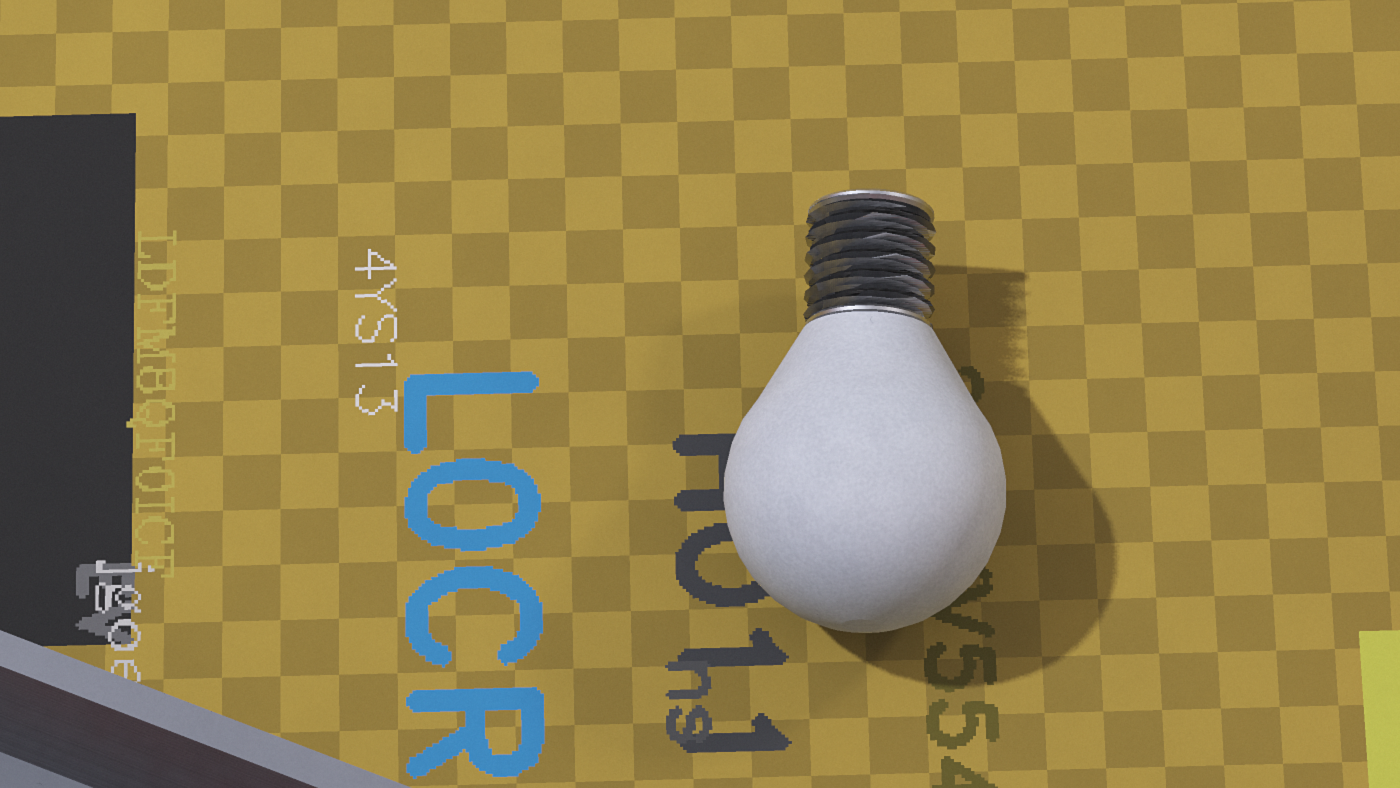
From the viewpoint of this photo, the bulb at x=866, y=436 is 1058 mm away.
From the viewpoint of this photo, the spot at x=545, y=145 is 1137 mm away.
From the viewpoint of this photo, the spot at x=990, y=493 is 1069 mm away.
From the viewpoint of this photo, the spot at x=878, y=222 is 1090 mm away.
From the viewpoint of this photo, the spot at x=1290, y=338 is 1121 mm away.
